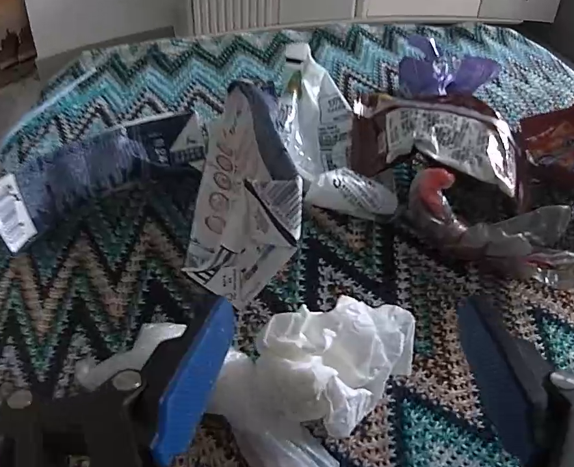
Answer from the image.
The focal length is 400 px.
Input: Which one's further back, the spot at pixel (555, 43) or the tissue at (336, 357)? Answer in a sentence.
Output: My answer is the spot at pixel (555, 43).
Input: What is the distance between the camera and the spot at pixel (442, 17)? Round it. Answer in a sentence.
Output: I'd say 137 centimetres.
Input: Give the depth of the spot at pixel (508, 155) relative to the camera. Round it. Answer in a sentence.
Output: I'd say 21 centimetres.
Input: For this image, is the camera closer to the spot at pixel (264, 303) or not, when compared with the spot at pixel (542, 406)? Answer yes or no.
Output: No.
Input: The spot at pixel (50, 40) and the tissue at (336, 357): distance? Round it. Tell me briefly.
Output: 163 centimetres
